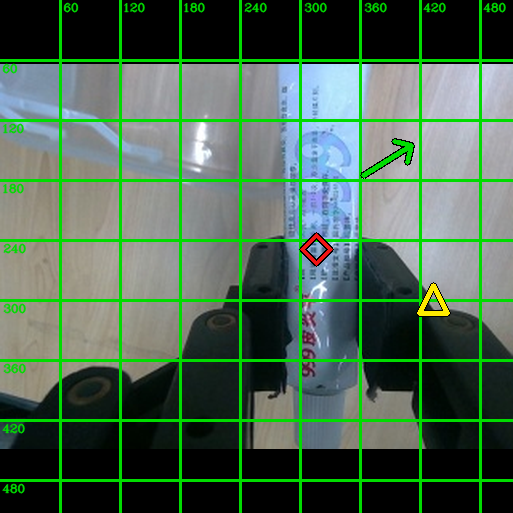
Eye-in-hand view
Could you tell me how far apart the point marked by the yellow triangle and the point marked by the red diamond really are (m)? 0.206
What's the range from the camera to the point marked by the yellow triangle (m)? 0.260
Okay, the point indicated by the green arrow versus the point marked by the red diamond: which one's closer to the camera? point marked by the red diamond
